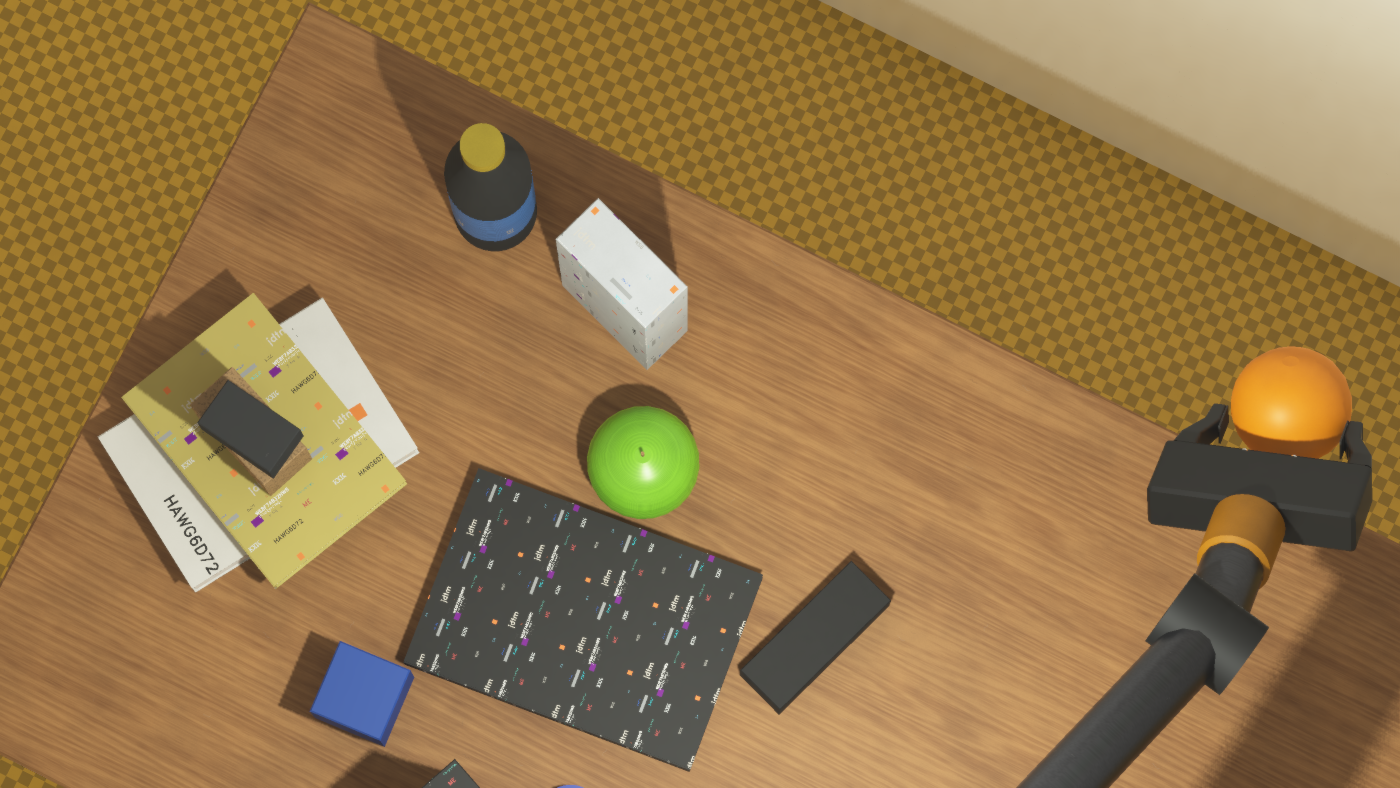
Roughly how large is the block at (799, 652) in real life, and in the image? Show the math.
True size ≈ 11.2 cm
Edges: (758, 693), (871, 582)
Size in the image = sqrt((871 - 758)^2 + (693 - 582)^2) = 158 px
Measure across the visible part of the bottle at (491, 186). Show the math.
True size ≈ 5.8 cm
Edges: (448, 194), (532, 180)
Size in the image = sqrt((532 - 448)^2 + (194 - 180)^2) = 85 px
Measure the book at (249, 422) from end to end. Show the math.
True size ≈ 17.4 cm
Edges: (187, 345), (341, 535)
Size in the image = sqrt((341 - 187)^2 + (535 - 345)^2) = 245 px
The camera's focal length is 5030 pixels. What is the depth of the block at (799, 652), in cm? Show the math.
Distance from the camera = focal length * true size / size in the image = 5030 * 11.2 / 158 = 356.6 cm
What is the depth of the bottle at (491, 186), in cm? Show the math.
Distance from the camera = focal length * true size / size in the image = 5030 * 5.8 / 85 = 343.2 cm
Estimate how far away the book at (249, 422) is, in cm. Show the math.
Distance from the camera = focal length * true size / size in the image = 5030 * 17.4 / 245 = 357.2 cm
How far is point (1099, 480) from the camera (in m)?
3.573
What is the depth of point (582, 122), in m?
4.349
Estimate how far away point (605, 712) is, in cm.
352.8
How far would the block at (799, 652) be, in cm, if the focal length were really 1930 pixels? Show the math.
Distance from the camera = focal length * true size / size in the image = 1930 * 11.2 / 158 = 136.8 cm
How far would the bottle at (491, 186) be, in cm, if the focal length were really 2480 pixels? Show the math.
Distance from the camera = focal length * true size / size in the image = 2480 * 5.8 / 85 = 169.2 cm
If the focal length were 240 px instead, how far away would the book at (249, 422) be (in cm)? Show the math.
Distance from the camera = focal length * true size / size in the image = 240 * 17.4 / 245 = 17.0 cm
